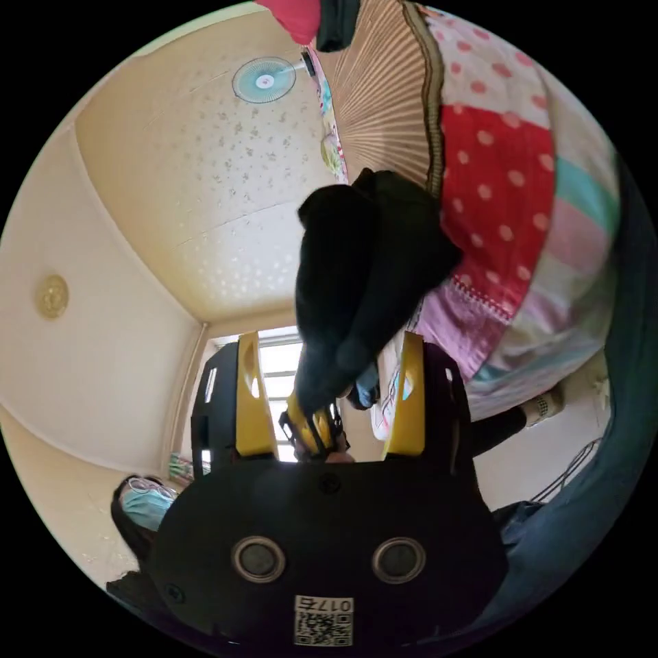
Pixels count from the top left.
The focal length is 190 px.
Question: what depth is point (x=378, y=390) at
I need it in m. Answer in JSON.
Answer: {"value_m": 0.822}

